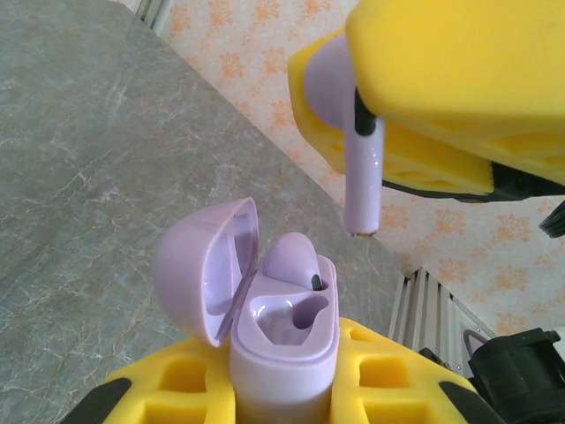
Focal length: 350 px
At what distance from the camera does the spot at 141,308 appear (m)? 0.271 meters
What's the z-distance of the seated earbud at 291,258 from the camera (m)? 0.081 meters
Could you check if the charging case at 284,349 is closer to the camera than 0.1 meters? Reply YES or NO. YES
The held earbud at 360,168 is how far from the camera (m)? 0.054 meters
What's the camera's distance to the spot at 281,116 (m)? 0.666 meters
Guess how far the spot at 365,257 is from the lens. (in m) 0.544 meters
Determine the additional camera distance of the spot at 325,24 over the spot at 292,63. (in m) 0.517 meters
